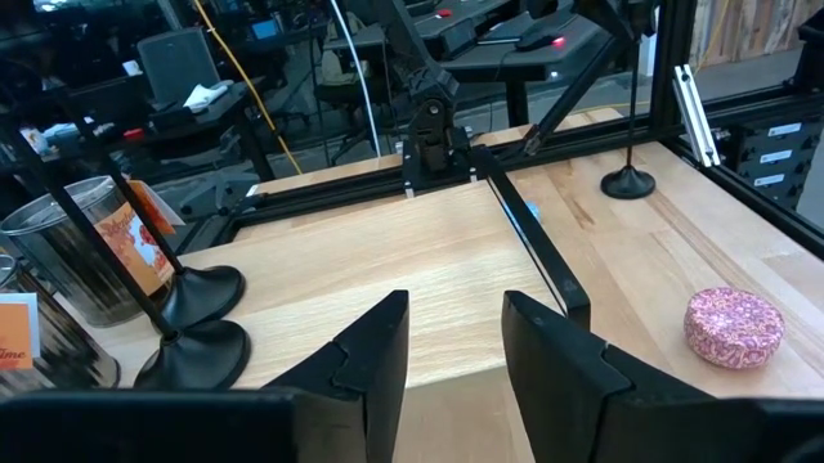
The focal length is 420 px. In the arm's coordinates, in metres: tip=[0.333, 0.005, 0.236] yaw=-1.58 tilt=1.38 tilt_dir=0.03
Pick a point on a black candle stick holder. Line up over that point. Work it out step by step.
Black candle stick holder: pixel (198, 360)
Where the gripper would land: below the picture
Error right in the picture ≈ -0.157 m
Error up in the picture ≈ 0.084 m
Picture right, in the arm's axes = (cos(yaw), sin(yaw)) = (cos(-1.58), sin(-1.58)) = (-0.009, -1.000)
Picture up, in the arm's axes = (-sin(yaw), cos(yaw)) = (1.000, -0.009)
Move = error right × picture right + error up × picture up = -0.157 × (-0.009, -1.000) + 0.084 × (1.000, -0.009) = (0.085, 0.156) m
Target = tip + move = (0.333, 0.005) + (0.085, 0.156) = (0.418, 0.161) m
Length of the move = √(0.085² + 0.156²) = 0.178 m
Lined up before moving (within 0.02 m)? 0.178 ≥ 0.02, so no
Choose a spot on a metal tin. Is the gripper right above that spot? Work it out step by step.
Metal tin: pixel (75, 365)
Where the gripper would land: below the picture
Error right in the picture ≈ -0.221 m
Error up in the picture ≈ 0.076 m
Picture right, in the arm's axes = (cos(yaw), sin(yaw)) = (cos(-1.58), sin(-1.58)) = (-0.009, -1.000)
Picture up, in the arm's axes = (-sin(yaw), cos(yaw)) = (1.000, -0.009)
Move = error right × picture right + error up × picture up = -0.221 × (-0.009, -1.000) + 0.076 × (1.000, -0.009) = (0.078, 0.220) m
Target = tip + move = (0.333, 0.005) + (0.078, 0.220) = (0.411, 0.225) m
Length of the move = √(0.078² + 0.220²) = 0.233 m
Lined up (within 0.02 m)? 0.233 ≥ 0.02, so no
